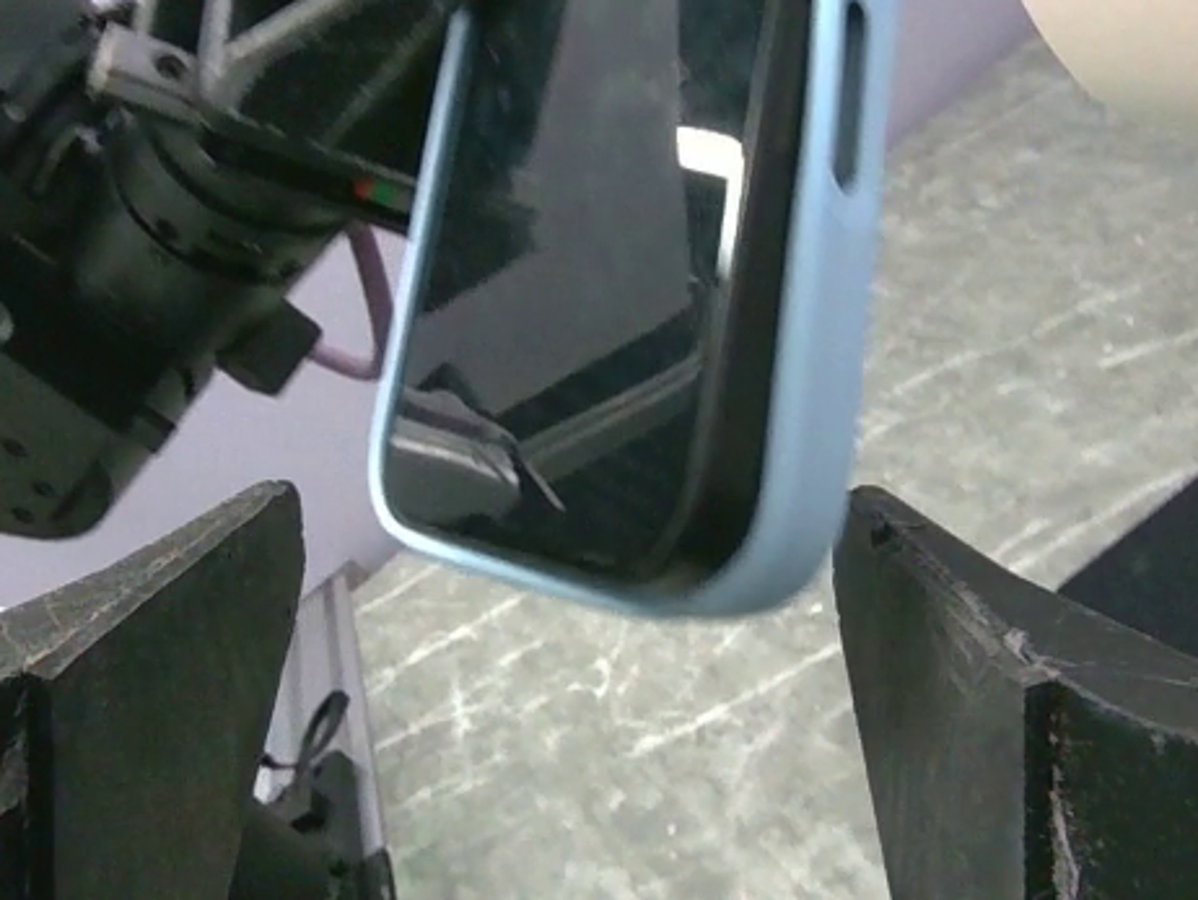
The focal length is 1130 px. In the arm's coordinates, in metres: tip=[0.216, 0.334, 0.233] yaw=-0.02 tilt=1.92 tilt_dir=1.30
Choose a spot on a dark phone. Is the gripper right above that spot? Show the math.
Dark phone: pixel (589, 312)
Going straight down, the gripper lands at: (570, 507)
Error right in the image ~ 0.021 m
Error up in the image ~ -0.014 m (as if seen from straight overhead; perspective puts the point's pixel above the landing spot)
Image right, in the arm's axes = (cos(yaw), sin(yaw)) = (cos(-0.02), sin(-0.02)) = (1.000, -0.020)
Image up, in the arm's axes = (-sin(yaw), cos(yaw)) = (0.020, 1.000)
Move = error right * image right + error up * image up = 0.021 * (1.000, -0.020) + (-0.014) * (0.020, 1.000) = (0.021, -0.014) m
New position = tip + move = (0.216, 0.334) + (0.021, -0.014) = (0.237, 0.320) m
Length of the move = sqrt(0.021**2 + (-0.014)**2) = 0.025 m
Lined up (within 0.02 m)? 0.025 >= 0.02, so no
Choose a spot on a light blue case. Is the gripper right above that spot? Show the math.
Light blue case: pixel (789, 540)
Going straight down, the gripper lands at: (570, 507)
Error right in the image ~ 0.031 m
Error up in the image ~ -0.039 m
Image right, in the arm's axes = (cos(yaw), sin(yaw)) = (cos(-0.02), sin(-0.02)) = (1.000, -0.020)
Image up, in the arm's axes = (-sin(yaw), cos(yaw)) = (0.020, 1.000)
Move = error right * image right + error up * image up = 0.031 * (1.000, -0.020) + (-0.039) * (0.020, 1.000) = (0.030, -0.040) m
New position = tip + move = (0.216, 0.334) + (0.030, -0.040) = (0.246, 0.294) m
Length of the move = sqrt(0.030**2 + (-0.040)**2) = 0.050 m
Lined up (within 0.02 m)? 0.050 >= 0.02, so no
